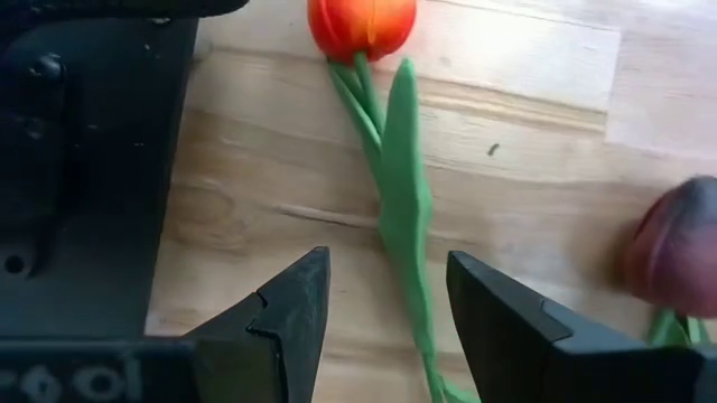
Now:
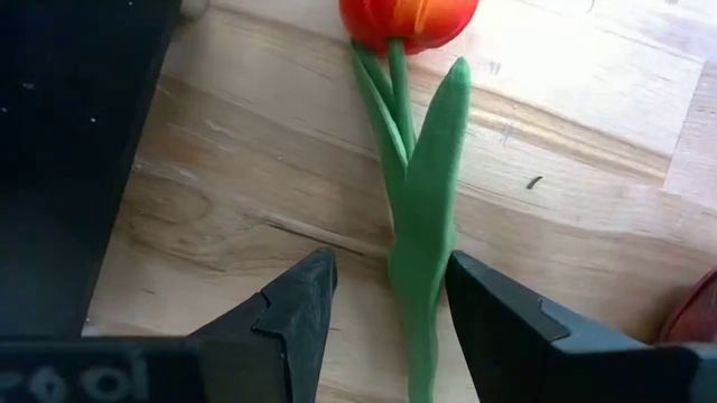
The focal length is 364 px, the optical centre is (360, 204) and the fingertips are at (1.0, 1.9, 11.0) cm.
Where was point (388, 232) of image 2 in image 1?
[377, 206]
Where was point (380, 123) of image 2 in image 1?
[357, 120]
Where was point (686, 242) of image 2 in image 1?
[632, 182]
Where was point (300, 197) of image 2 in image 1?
[302, 187]
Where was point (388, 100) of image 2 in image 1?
[361, 101]
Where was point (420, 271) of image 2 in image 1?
[406, 241]
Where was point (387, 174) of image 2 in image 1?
[369, 159]
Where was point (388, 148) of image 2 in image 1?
[366, 139]
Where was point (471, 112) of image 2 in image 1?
[431, 101]
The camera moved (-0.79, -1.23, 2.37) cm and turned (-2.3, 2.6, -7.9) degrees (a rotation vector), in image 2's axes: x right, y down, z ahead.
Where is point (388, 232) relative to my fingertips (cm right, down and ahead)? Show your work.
Same point in image 1: (377, 206)
Lens distortion: small
With the camera's turn undone = (377, 206) rotated by (2.3, -2.6, 7.9) degrees = (361, 193)
Shift in y = 193 - 232 = -39 px
Pixels from centre = 193 - 204 = -11 px
Depth = (focal length * move down - pixels from centre * move ahead) / shift = (364 * (-1.23) - (-11) * 2.37) / (-39) = (-447.72 - (-26.07)) / (-39) = -421.65 / (-39) = 10.8 cm
Right of the camera = (x - centre x) * depth / focal length = (388 - 360) * 10.8 / 364 = 0.8 cm
Down from the camera = (y - centre y) * depth / focal length = (232 - 204) * 10.8 / 364 = 0.8 cm
From the fingertips = (right, down, depth) - fingertips = (0.8, 0.8, 10.8) - (1.0, 1.9, 11.0) = (-0.2, -1.1, -0.2) cm
If I closed now, would that point be between the fingertips? maybe
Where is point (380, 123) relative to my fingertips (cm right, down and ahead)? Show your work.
Same point in image 1: (357, 120)
Lens distortion: small
With the camera's turn undone = (357, 120) rotated by (2.3, -2.6, 7.9) degrees = (353, 104)
Shift in x = 353 - 380 = -27 px
Pixels from centre = 353 - 360 = -7 px
Depth = (focal length * move right - pixels from centre * move ahead) / shift = (364 * (-0.79) - (-7) * 2.37) / (-27) = (-287.56 - (-16.59)) / (-27) = -270.97 / (-27) = 10.0 cm
Right of the camera = (x - centre x) * depth / focal length = (380 - 360) * 10.0 / 364 = 0.5 cm
Down from the camera = (y - centre y) * depth / focal length = (123 - 204) * 10.0 / 364 = -2.2 cm
From the fingertips = (right, down, depth) - fingertips = (0.5, -2.2, 10.0) - (1.0, 1.9, 11.0) = (-0.5, -4.1, -1.0) cm
If I closed now, would that point be between the fingertips? no
